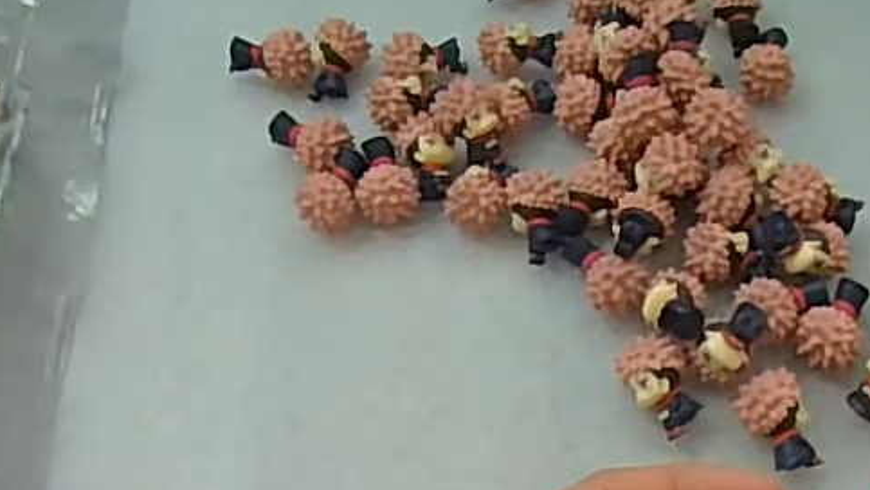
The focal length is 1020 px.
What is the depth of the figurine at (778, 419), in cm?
30.7
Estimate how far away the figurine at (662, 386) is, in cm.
31.3
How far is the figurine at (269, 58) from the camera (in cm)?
38.7
